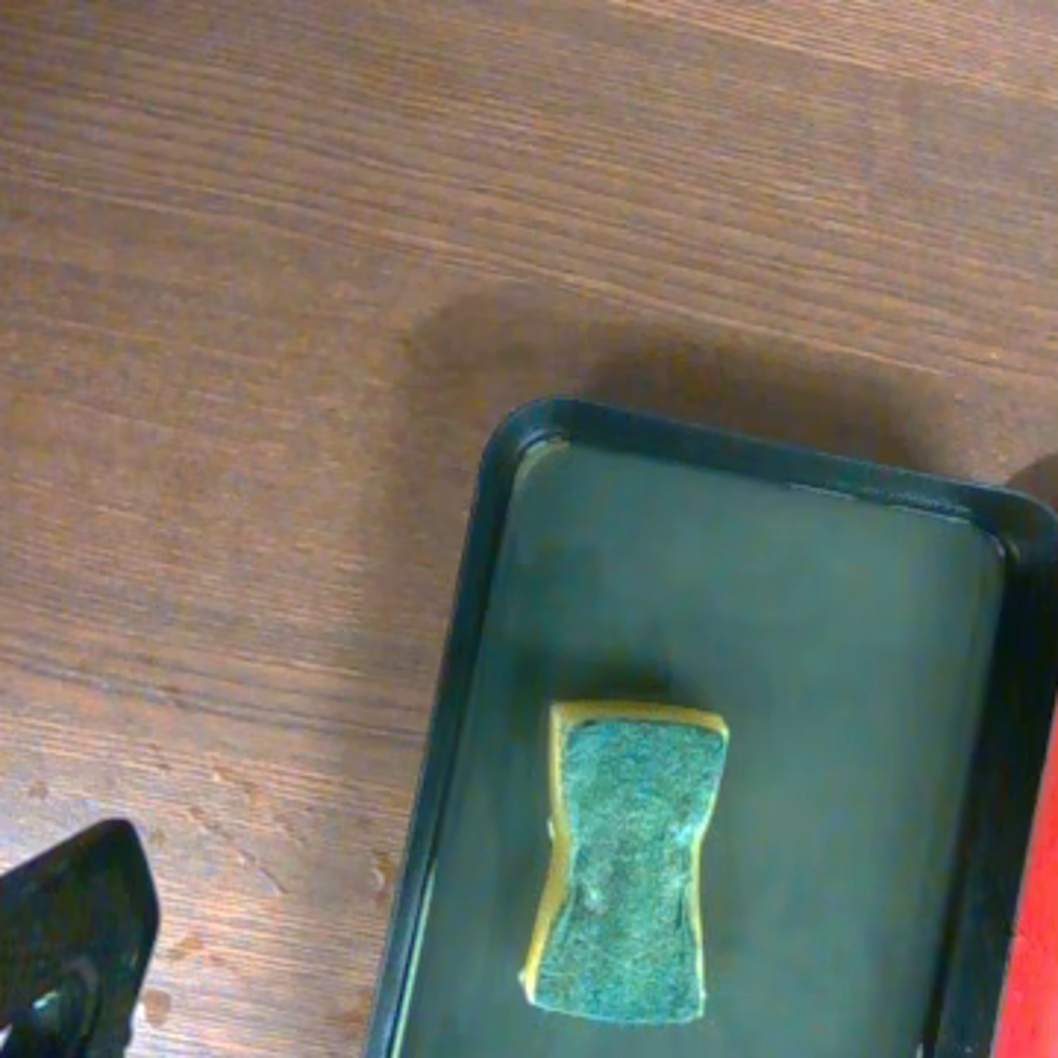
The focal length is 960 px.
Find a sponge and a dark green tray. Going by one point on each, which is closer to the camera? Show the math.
Sponge: at (636, 753), depth ≈ 29.6 cm
Dark green tray: at (824, 598), depth ≈ 32.9 cm
Compare the depths: 29.6 < 32.9
Closer: sponge
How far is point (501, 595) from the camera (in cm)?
32.1
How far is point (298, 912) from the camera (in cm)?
31.5
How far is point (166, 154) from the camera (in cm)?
32.6
